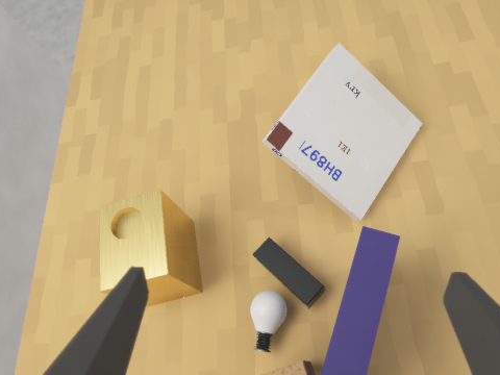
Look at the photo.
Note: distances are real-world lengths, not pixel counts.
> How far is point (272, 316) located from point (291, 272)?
3.8 centimeters
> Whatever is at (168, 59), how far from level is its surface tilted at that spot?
0 deg
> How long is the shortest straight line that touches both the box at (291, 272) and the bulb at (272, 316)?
0.8 centimeters
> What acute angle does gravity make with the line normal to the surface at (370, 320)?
0 deg
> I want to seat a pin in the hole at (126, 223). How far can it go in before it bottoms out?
0.8 centimeters
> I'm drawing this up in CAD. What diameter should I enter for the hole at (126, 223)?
2.6 centimeters
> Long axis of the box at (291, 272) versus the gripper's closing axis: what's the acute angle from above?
43 deg
